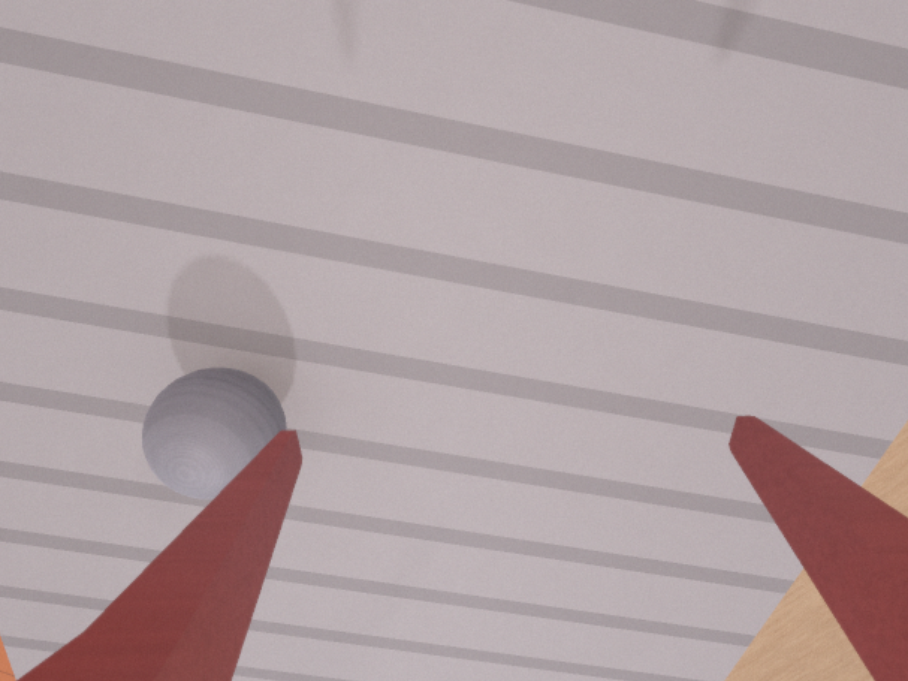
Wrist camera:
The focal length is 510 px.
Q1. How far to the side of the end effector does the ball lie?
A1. Left: 8 cm.

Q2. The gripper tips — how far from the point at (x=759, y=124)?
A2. 11 cm.

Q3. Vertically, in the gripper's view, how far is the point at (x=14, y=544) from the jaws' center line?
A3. Down: 11 cm.

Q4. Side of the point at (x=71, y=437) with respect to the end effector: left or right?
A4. Left.

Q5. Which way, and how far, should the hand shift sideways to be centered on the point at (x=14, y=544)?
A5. Left: 19 cm.

